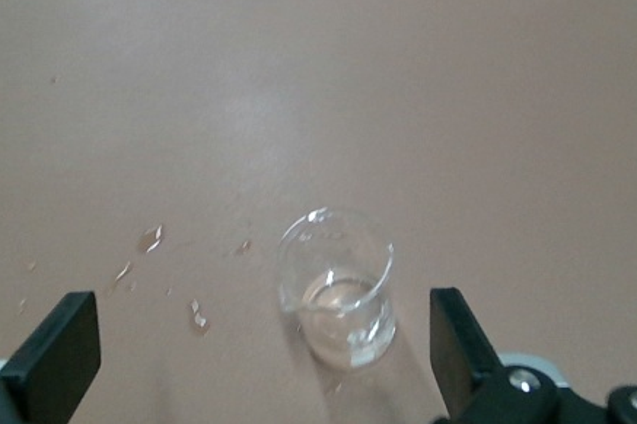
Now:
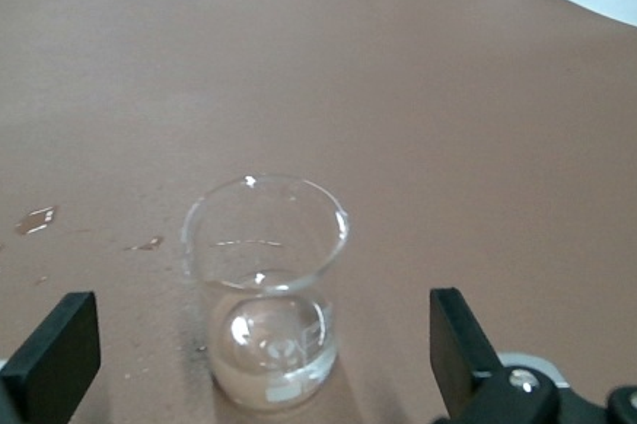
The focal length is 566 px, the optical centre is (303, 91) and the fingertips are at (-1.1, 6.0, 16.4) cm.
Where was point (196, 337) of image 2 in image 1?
[292, 320]
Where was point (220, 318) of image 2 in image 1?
[308, 305]
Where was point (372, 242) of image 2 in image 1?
[413, 228]
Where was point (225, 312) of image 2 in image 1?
[310, 299]
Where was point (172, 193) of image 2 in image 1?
[249, 200]
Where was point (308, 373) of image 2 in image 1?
[378, 342]
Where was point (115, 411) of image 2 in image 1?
[247, 381]
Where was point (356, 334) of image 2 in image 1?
[409, 303]
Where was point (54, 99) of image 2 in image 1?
[131, 122]
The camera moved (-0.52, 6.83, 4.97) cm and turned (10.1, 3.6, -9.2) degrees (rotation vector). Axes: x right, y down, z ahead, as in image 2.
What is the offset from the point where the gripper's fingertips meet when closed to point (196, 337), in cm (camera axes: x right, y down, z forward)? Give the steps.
In image 1: (292, 320)
Lens distortion: small
With the camera's turn undone = (292, 320) rotated by (-10.1, -3.6, 9.2) degrees = (205, 439)
Parallax in y = 439 - 337 = 102 px
Pixels from centre = 439 - 91 = 348 px
Depth = (focal length · move down - pixels from centre · move ahead) / parallax = (566 · 6.83 - 348 · 4.97) / 102 = (3865.78 - 1729.56) / 102 = 2136.22 / 102 = 20.9 cm
Right of the camera = (x - centre x) · depth / focal length = (196 - 303) · 20.9 / 566 = -4.0 cm
Down from the camera = (y - centre y) · depth / focal length = (337 - 91) · 20.9 / 566 = 9.1 cm
From the fingertips = (right, down, depth) - fingertips = (-4.0, 9.1, 20.9) - (-1.1, 6.0, 16.4) = (-2.9, 3.1, 4.5) cm
Between the fingers? no
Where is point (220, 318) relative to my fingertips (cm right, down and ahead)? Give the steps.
In image 1: (308, 305)
Lens distortion: small
With the camera's turn undone = (308, 305) rotated by (-10.1, -3.6, 9.2) degrees = (225, 424)
Parallax in y = 424 - 318 = 106 px
Pixels from centre = 424 - 91 = 333 px
Depth = (focal length · move down - pixels from centre · move ahead) / parallax = (566 · 6.83 - 333 · 4.97) / 106 = (3865.78 - 1655.01) / 106 = 2210.77 / 106 = 20.9 cm
Right of the camera = (x - centre x) · depth / focal length = (220 - 303) · 20.9 / 566 = -3.1 cm
Down from the camera = (y - centre y) · depth / focal length = (318 - 91) · 20.9 / 566 = 8.4 cm
From the fingertips = (right, down, depth) - fingertips = (-3.1, 8.4, 20.9) - (-1.1, 6.0, 16.4) = (-2.0, 2.4, 4.5) cm
Between the fingers? no
